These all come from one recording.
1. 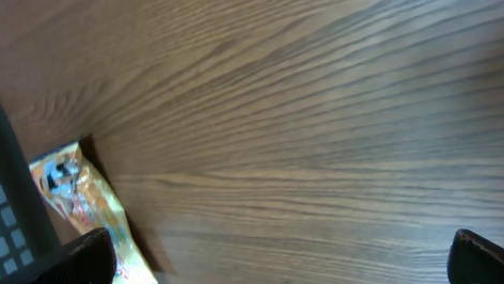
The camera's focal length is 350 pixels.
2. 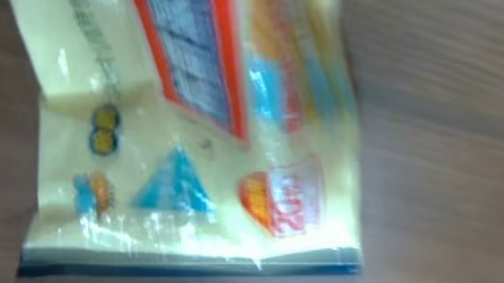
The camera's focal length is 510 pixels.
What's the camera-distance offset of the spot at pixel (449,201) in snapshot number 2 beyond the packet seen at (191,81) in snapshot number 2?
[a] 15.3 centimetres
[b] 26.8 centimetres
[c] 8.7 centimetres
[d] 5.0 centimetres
[d] 5.0 centimetres
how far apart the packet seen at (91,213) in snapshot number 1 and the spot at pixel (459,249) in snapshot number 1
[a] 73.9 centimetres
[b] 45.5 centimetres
[b] 45.5 centimetres
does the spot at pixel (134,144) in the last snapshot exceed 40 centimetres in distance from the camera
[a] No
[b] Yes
[a] No
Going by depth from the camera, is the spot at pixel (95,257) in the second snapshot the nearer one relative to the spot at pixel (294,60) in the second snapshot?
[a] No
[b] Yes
[a] No
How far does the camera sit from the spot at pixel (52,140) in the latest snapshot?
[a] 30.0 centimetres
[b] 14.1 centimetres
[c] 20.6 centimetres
[c] 20.6 centimetres
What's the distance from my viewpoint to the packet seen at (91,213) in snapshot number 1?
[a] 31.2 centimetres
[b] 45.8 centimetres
[b] 45.8 centimetres
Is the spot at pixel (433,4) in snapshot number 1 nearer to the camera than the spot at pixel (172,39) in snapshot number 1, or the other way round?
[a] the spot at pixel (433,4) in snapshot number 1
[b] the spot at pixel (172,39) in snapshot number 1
[a] the spot at pixel (433,4) in snapshot number 1
